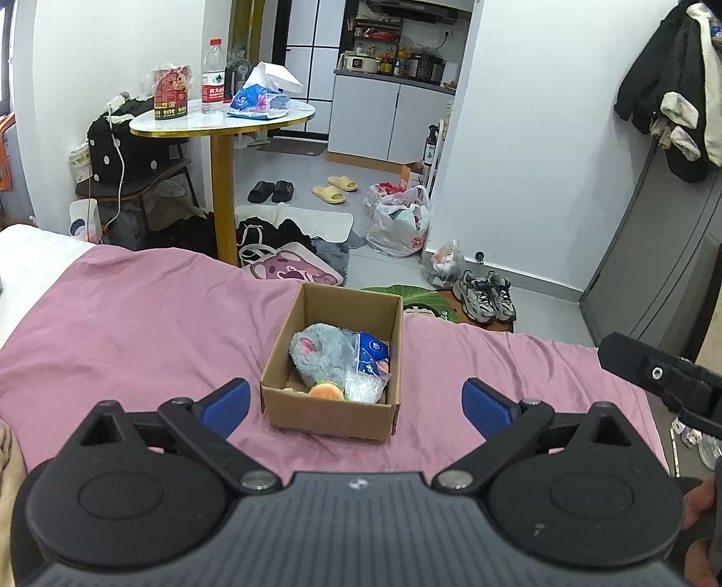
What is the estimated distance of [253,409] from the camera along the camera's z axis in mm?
423

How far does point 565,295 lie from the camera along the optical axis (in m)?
1.512

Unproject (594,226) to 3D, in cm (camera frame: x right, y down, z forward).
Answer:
(112.4, -35.4, 126.7)

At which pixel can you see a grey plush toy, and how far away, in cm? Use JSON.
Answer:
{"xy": [318, 355], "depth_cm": 43.7}

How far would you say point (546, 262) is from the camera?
1.450 metres

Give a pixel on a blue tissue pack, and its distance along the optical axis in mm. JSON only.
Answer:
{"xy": [372, 357], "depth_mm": 462}

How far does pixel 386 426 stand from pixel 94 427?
330 millimetres

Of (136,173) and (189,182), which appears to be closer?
(136,173)

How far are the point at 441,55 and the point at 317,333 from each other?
9.035 ft

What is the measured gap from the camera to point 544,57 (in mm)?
874

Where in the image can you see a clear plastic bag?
(363, 386)

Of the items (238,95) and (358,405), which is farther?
(238,95)

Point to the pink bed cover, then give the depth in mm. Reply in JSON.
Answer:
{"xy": [136, 325], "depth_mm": 493}

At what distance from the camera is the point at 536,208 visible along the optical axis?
129.9 centimetres

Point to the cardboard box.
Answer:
[332,398]

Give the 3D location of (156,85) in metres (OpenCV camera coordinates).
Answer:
(-0.521, -0.564, 0.622)

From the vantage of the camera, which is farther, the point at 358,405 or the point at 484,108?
the point at 484,108

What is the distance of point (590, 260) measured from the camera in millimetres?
1377

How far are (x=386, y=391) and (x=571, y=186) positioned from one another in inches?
52.33

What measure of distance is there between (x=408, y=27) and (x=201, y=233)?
93.38 inches

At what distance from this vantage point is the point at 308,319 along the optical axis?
53.9 centimetres

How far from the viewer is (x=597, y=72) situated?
2.722 ft
